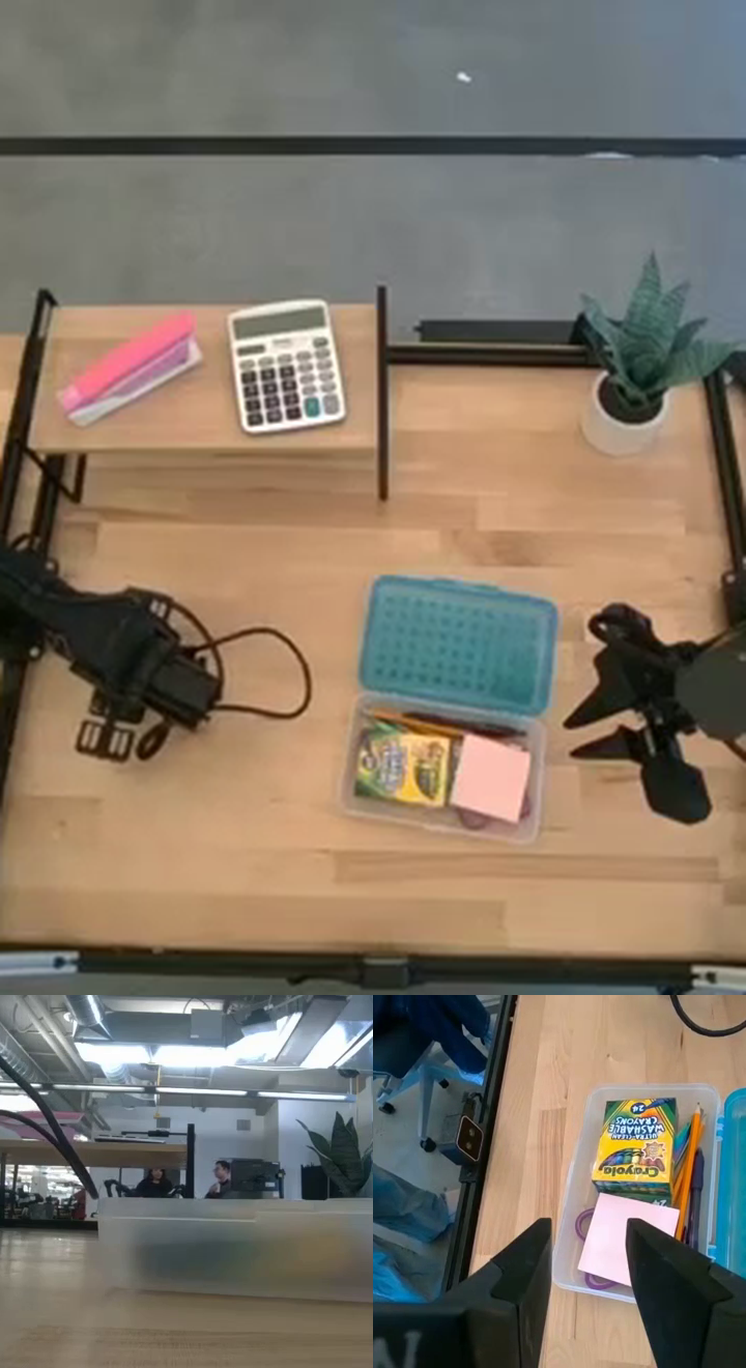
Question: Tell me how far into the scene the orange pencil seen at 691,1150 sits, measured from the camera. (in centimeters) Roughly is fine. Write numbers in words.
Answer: Thirty-two centimetres

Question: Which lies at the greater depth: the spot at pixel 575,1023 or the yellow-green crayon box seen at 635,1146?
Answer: The spot at pixel 575,1023

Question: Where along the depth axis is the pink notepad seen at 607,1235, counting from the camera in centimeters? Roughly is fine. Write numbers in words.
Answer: Thirty-one centimetres

